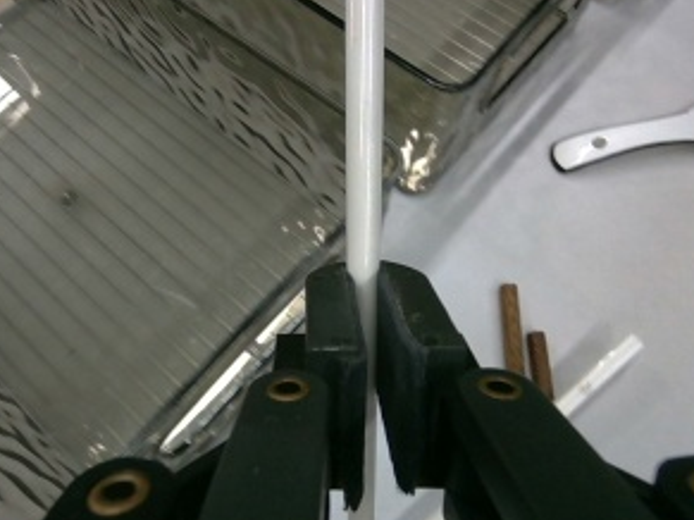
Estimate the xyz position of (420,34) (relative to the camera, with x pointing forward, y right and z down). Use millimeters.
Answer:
(287, 40, -123)

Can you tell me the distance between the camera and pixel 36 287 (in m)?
0.222

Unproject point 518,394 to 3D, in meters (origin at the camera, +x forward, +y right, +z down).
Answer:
(0.070, 0.023, 0.018)

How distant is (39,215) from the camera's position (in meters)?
0.236

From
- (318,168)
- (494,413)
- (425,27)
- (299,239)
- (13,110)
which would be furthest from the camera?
(425,27)

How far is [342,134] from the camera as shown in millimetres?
182

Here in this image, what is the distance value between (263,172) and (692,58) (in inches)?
9.44

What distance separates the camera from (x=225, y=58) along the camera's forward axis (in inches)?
7.80

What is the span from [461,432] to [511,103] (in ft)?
0.788

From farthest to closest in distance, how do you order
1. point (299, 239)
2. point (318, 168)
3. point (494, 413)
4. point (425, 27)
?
point (425, 27) > point (299, 239) > point (318, 168) > point (494, 413)

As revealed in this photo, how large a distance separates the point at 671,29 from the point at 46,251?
347 mm

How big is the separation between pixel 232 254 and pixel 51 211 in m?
0.090

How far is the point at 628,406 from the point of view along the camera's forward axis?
0.217 m

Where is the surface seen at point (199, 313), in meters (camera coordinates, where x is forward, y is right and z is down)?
(0.221, -0.064, 0.023)

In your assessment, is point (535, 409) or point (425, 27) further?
point (425, 27)

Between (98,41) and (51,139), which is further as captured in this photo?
(98,41)

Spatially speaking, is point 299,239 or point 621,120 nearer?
point 299,239

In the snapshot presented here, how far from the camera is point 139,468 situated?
58 mm

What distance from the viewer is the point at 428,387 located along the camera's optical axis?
0.247 ft

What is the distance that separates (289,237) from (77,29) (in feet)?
0.573

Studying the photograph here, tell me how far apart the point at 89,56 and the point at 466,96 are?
20.7 centimetres

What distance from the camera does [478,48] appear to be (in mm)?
285

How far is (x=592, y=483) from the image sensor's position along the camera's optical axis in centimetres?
5.4
